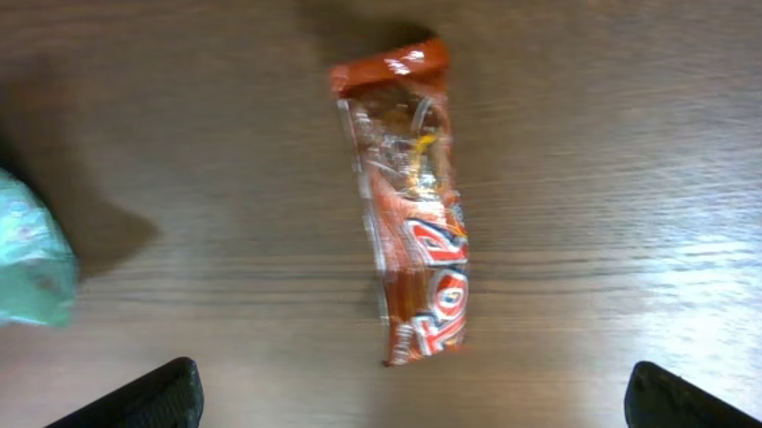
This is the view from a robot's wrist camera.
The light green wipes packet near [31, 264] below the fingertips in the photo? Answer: Nope
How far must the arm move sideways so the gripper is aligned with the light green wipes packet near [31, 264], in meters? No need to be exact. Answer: 0.22 m to the left
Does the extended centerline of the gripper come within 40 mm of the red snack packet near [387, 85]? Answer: Nope
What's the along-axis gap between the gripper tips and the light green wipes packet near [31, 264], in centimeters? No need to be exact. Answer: 15 cm
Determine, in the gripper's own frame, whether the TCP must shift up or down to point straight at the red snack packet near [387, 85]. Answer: Up
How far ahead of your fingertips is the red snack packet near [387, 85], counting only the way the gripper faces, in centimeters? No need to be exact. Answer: 11 cm
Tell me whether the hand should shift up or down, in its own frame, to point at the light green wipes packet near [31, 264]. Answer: Down
